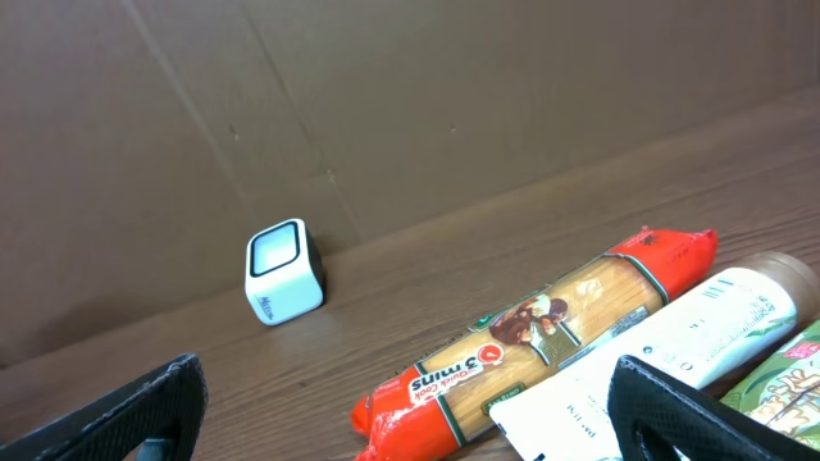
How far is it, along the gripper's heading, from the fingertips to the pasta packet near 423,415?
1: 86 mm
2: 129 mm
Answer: 2
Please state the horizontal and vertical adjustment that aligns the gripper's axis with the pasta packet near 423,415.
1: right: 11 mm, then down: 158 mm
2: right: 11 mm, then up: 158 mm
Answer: 1
